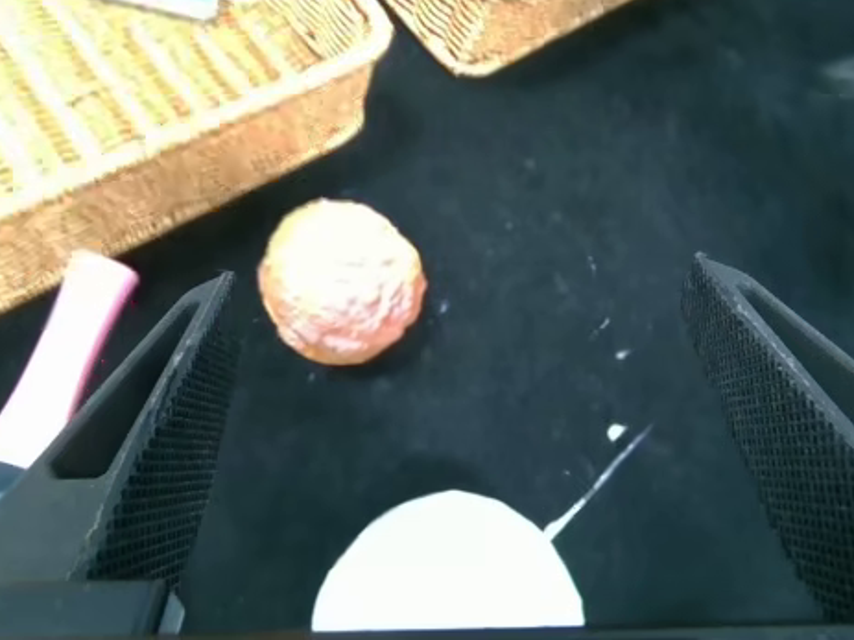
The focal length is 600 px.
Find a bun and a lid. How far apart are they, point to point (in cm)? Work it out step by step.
Bun: pixel (343, 281), depth ~ 24.7 cm
Lid: pixel (445, 567), depth ~ 22.6 cm
Gap across the image ~ 11.7 cm
Depth gap = 24.7 - 22.6 = 2.1 cm
Distance = sqrt(gap across the image**2 + depth gap**2) = sqrt(11.7**2 + 2.1**2) = 11.9 cm
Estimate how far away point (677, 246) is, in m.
0.372
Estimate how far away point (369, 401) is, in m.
0.281
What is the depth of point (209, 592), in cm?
23.2
